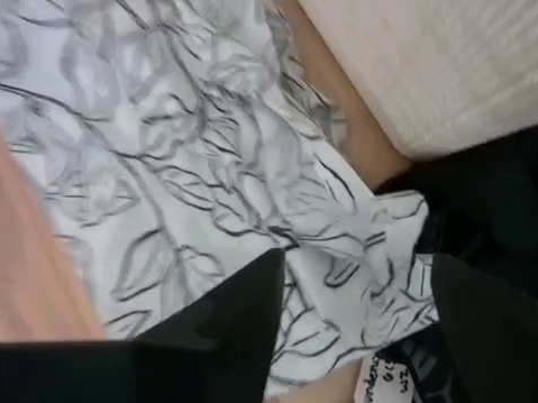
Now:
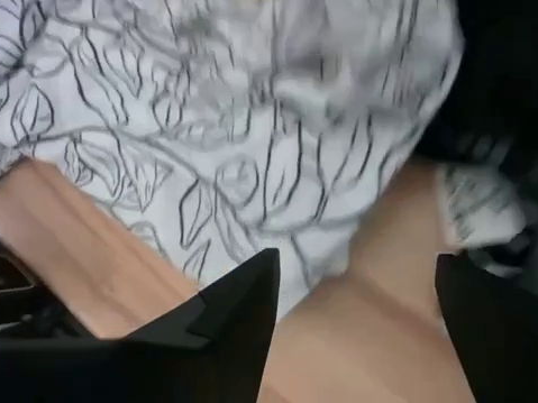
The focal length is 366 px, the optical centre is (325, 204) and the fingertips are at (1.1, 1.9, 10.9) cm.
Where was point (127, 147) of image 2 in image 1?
[93, 147]
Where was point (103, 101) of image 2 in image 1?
[89, 84]
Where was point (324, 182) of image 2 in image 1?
[287, 339]
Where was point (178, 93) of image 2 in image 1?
[179, 131]
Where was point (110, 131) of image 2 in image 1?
[81, 119]
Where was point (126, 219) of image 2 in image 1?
[57, 220]
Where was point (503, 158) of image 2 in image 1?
[429, 369]
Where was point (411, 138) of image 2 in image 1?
[377, 347]
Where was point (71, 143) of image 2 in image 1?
[27, 105]
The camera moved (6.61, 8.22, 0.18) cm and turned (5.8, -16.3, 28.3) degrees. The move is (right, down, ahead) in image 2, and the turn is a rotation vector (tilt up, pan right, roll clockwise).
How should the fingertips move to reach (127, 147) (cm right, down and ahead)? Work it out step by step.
Match in image 1: (93, 147)
Lens distortion: small
Corrected for the turn = (93, 147) rotated by (-5.8, 16.3, -28.3) degrees = (225, 267)
Disparity in y = 267 - 147 = 120 px
Pixels from centre = 267 - 204 = 63 px
Depth = (focal length * move down - pixels from centre * move ahead) / disparity = (366 * 8.22 - 63 * 0.18) / 120 = (3008.52 - 11.34) / 120 = 2997.18 / 120 = 25.0 cm
Right of the camera = (x - centre x) * depth / focal length = (127 - 325) * 25.0 / 366 = -13.5 cm
Down from the camera = (y - centre y) * depth / focal length = (147 - 204) * 25.0 / 366 = -3.9 cm
From the fingertips = (right, down, depth) - fingertips = (-13.5, -3.9, 25.0) - (1.1, 1.9, 10.9) = (-14.6, -5.8, 14.1) cm
Would the fingertips close on that exact spot? no
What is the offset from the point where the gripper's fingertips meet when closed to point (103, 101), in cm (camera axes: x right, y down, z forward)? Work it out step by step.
Match in image 1: (89, 84)
Lens distortion: small
Corrected for the turn = (89, 84) rotated by (-5.8, 16.3, -28.3) degrees = (200, 220)
Disparity in y = 220 - 101 = 119 px
Pixels from centre = 220 - 204 = 16 px
Depth = (focal length * move down - pixels from centre * move ahead) / disparity = (366 * 8.22 - 16 * 0.18) / 119 = (3008.52 - 2.88) / 119 = 3005.64 / 119 = 25.3 cm
Right of the camera: about -15.5 cm
Down from the camera: about -7.2 cm
From the fingertips = (right, down, depth) - fingertips = (-15.5, -7.2, 25.3) - (1.1, 1.9, 10.9) = (-16.6, -9.1, 14.4) cm
Would the fingertips close on that exact spot? no
